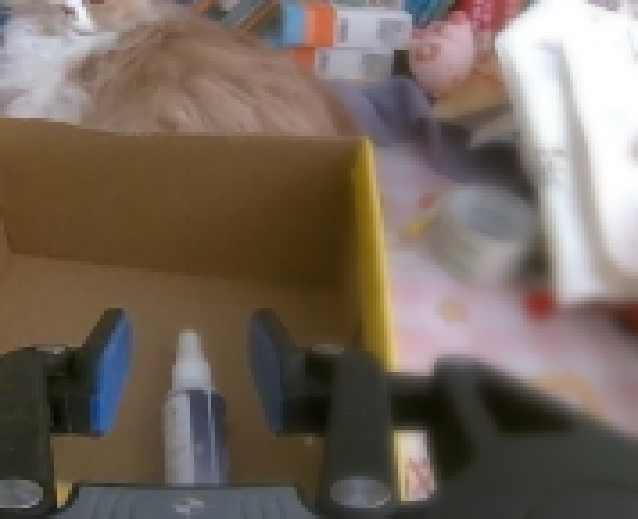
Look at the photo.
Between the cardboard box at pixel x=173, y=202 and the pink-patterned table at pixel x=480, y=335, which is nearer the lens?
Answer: cardboard box
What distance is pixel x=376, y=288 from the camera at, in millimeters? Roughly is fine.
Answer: 245
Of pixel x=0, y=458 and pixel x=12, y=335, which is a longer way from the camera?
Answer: pixel x=12, y=335
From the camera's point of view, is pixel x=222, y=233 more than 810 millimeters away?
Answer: no
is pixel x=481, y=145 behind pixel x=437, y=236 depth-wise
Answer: yes
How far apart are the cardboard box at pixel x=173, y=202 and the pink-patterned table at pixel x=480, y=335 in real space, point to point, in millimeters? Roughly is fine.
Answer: 230
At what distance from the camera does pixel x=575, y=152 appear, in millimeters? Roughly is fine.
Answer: 449
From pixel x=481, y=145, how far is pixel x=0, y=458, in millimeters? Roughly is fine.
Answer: 579
